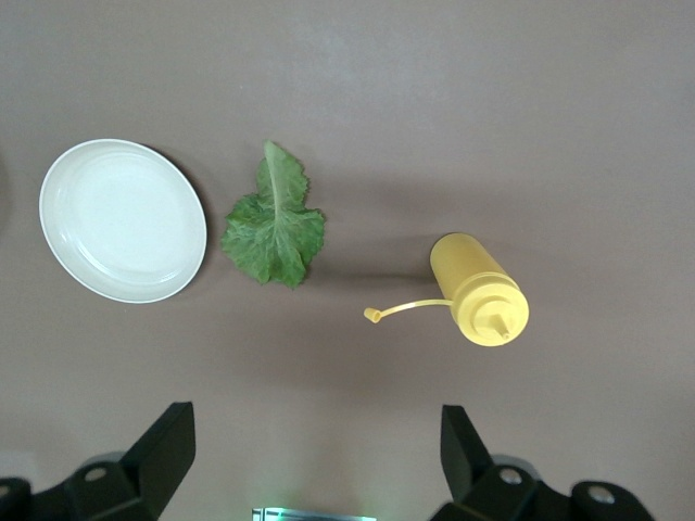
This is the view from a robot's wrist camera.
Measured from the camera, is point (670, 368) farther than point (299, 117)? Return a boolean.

true

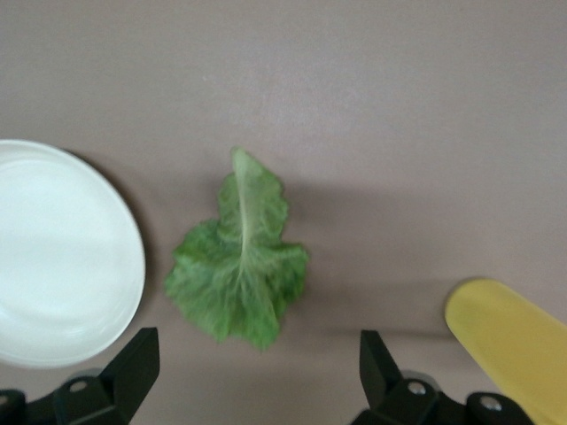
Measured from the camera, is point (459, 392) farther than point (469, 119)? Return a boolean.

true

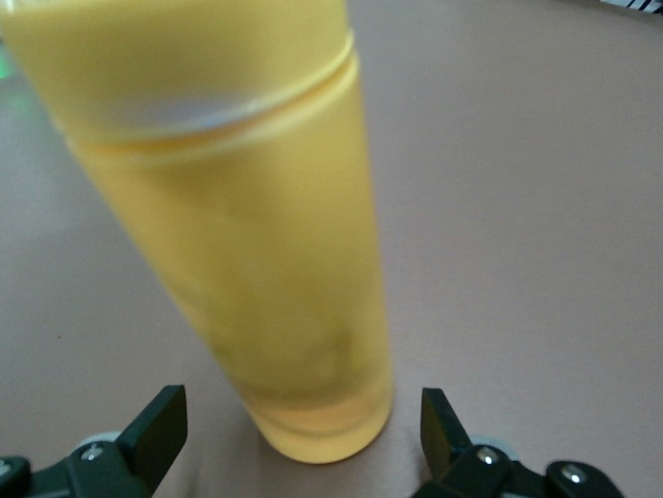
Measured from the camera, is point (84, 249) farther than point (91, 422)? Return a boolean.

true

